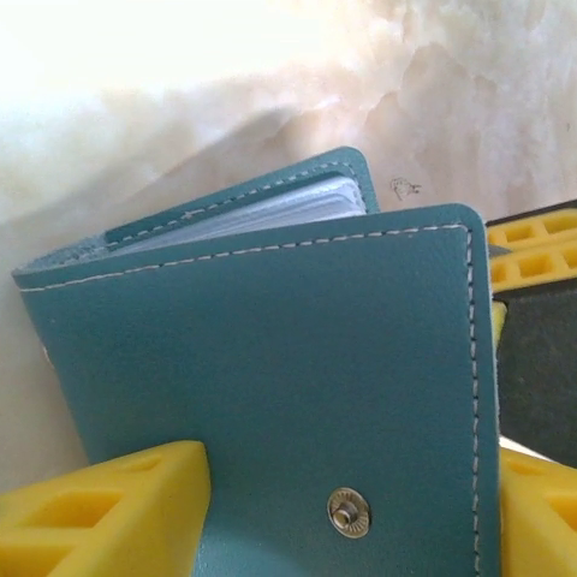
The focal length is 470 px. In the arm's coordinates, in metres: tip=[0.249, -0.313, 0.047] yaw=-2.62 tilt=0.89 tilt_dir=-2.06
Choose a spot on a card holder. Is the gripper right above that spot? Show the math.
Card holder: at (320, 351)
Going straight down, the gripper lands at: (333, 465)
Offset right in the picture ≈ -0.016 m
Offset up in the picture ≈ 0.025 m
Picture right, in the arm's axes = (cos(yaw), sin(yaw)) = (cos(-2.62), sin(-2.62)) = (-0.867, -0.498)
Picture up, in the arm's axes = (-sin(yaw), cos(yaw)) = (0.498, -0.867)
Move = offset right * picture right + offset up * picture up = -0.016 * (-0.867, -0.498) + 0.025 * (0.498, -0.867) = (0.026, -0.014) m
Goal = tip + move = (0.249, -0.313) + (0.026, -0.014) = (0.275, -0.327) m
Distance to move = sqrt(0.026^2 + (-0.014)^2) = 0.030 m
Lined up (within 0.02 m)? 0.030 >= 0.02, so no
